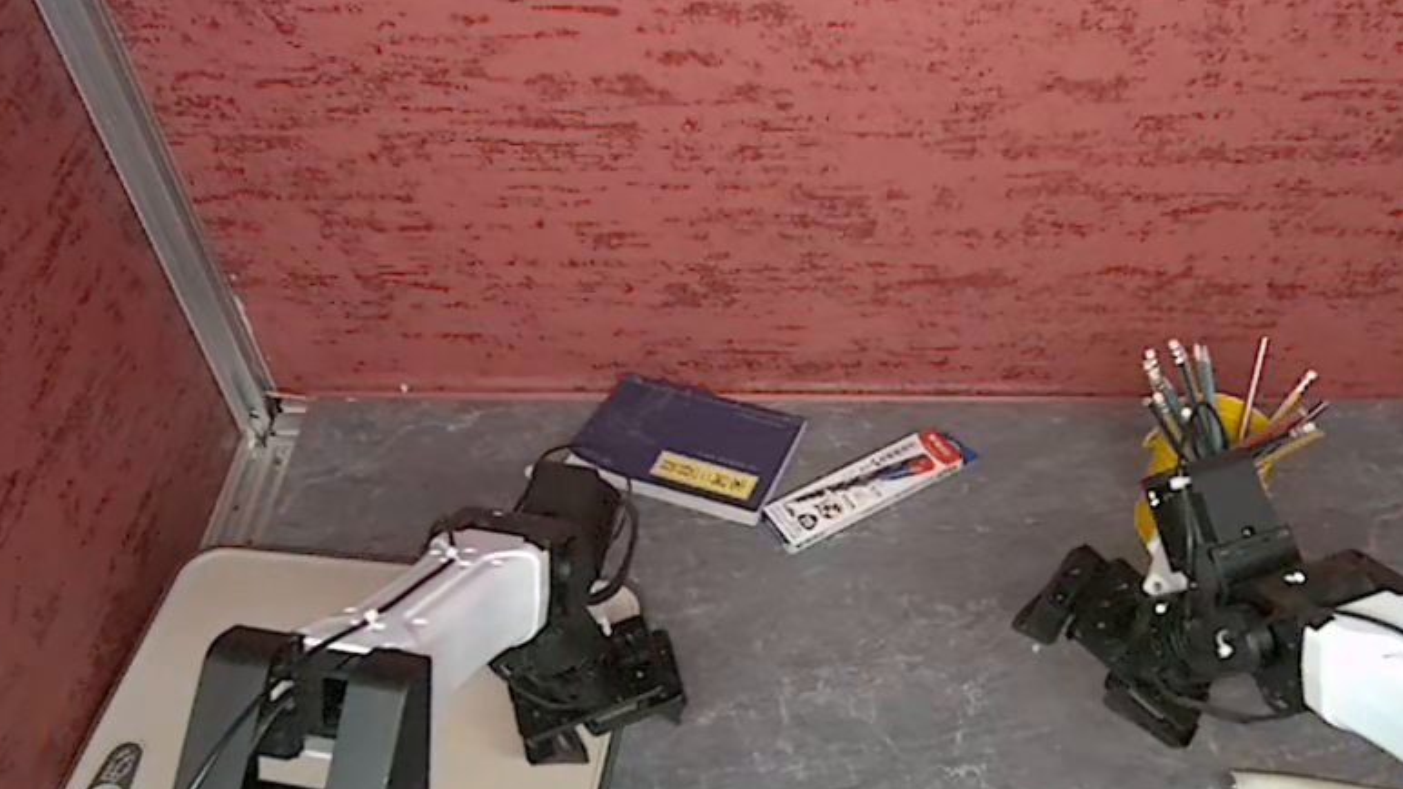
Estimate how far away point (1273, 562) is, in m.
0.727
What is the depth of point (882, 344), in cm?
121.7
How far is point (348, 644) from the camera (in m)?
0.568
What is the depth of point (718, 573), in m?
1.112
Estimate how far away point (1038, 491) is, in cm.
117.2
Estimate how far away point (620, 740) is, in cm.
100.6
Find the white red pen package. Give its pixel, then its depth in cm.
(900, 469), 116.2 cm
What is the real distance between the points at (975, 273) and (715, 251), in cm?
22.8
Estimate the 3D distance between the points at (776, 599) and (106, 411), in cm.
54.6
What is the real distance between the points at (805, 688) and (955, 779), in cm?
13.8
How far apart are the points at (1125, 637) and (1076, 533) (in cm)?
33.0
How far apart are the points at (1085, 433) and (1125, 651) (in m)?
0.442
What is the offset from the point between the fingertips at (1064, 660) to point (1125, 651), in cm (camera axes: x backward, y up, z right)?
10.7, 1.7, 1.9
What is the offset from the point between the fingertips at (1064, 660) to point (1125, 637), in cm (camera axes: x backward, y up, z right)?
10.8, 2.6, 1.9
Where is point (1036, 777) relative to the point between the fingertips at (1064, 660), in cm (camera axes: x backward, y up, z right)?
-6.7, -9.4, -0.8
